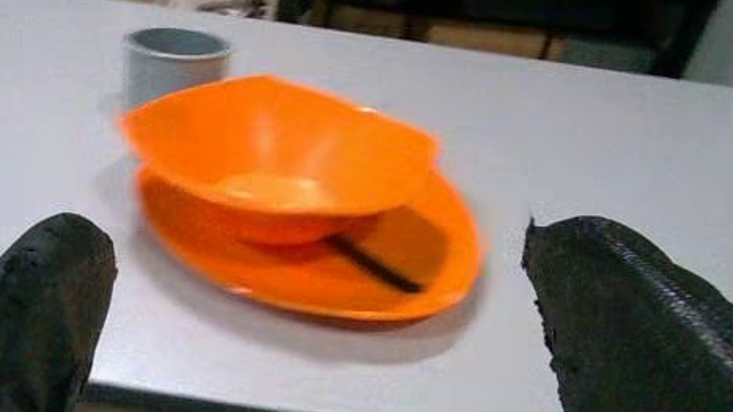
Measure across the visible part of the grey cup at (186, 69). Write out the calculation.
Actual size ≈ 7.2 cm
Edges: (126, 69), (227, 69)
Size in the image = 227 − 126 = 101 px
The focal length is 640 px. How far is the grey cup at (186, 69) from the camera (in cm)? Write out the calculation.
Depth = focal length × actual size / size in the image = 640 × 7.2 / 101 = 45.6 cm
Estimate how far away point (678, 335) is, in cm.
6.8
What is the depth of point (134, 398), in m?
0.283
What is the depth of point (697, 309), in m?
0.069
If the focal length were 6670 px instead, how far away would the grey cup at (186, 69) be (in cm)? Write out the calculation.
Depth = focal length × actual size / size in the image = 6670 × 7.2 / 101 = 475.5 cm
